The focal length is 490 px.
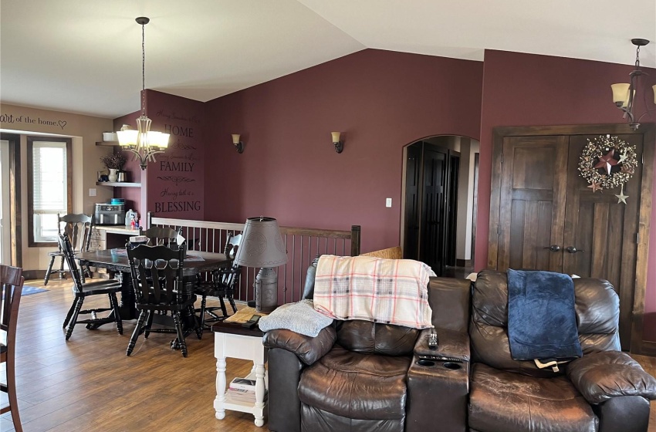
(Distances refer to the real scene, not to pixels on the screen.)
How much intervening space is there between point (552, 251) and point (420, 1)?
8.58 feet

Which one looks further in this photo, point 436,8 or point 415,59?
point 415,59

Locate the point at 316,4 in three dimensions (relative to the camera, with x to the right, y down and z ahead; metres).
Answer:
(-0.11, -1.88, 4.38)

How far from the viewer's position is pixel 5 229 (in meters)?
6.95

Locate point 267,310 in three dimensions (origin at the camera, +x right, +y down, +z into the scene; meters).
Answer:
(-0.41, 0.64, 3.35)

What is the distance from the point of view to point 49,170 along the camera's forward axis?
7.22m

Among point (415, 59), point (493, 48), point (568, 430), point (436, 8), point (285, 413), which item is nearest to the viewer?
point (568, 430)

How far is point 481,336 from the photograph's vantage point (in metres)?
3.04

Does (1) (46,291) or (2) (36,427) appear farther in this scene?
(1) (46,291)

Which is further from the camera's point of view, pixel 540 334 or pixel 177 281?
pixel 177 281

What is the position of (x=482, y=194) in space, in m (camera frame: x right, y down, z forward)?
(1.54, -0.21, 4.93)

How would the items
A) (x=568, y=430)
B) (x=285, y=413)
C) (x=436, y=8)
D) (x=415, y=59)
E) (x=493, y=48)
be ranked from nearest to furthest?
(x=568, y=430)
(x=285, y=413)
(x=436, y=8)
(x=493, y=48)
(x=415, y=59)

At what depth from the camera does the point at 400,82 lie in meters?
6.04

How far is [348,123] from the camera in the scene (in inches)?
252

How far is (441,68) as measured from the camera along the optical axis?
5.79 m

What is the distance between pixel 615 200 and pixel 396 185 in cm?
242

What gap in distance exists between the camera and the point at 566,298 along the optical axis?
9.69 feet

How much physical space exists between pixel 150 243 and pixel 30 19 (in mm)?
2895

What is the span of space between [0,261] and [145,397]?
486 cm

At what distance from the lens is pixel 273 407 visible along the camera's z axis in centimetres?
288

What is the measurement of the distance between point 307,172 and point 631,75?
3.92 meters

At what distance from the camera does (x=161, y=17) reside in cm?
435

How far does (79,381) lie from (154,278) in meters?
0.94
